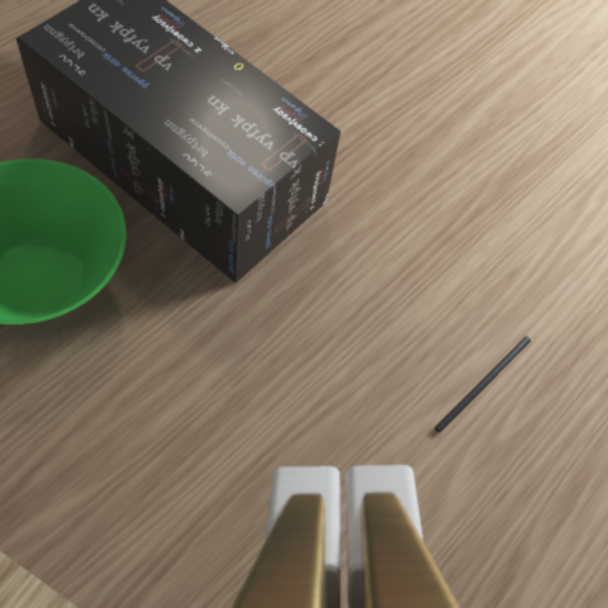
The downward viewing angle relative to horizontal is 61°.
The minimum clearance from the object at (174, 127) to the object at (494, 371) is 124 mm.
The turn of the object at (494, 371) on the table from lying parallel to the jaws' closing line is 45°.
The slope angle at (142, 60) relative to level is 0°.
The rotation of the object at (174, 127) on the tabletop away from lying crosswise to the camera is 41°.
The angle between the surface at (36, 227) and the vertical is 34°.
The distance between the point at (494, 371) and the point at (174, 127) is 198 mm.
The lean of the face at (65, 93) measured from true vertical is 0°.
